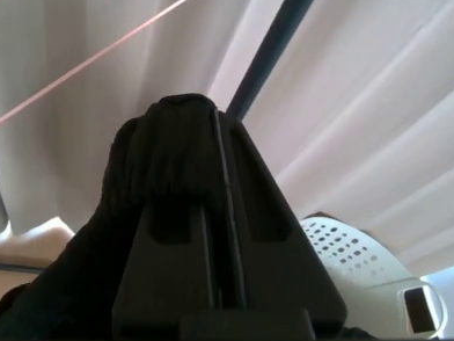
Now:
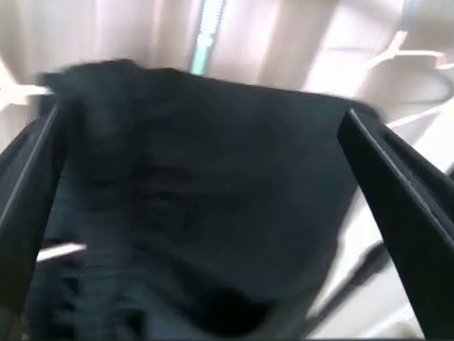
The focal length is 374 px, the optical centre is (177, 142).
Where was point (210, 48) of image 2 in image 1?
out of view
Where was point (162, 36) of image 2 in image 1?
out of view
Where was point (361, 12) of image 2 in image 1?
out of view
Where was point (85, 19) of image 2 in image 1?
out of view
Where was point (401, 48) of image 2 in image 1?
out of view
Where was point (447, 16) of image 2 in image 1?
out of view
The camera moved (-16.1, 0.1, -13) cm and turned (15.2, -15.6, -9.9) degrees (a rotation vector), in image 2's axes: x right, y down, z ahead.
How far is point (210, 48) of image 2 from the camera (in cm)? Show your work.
In image 1: out of view, so can't triangulate
Depth ≈ 64.7 cm
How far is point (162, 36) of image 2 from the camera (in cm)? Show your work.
In image 1: out of view, so can't triangulate
Depth ≈ 64.7 cm
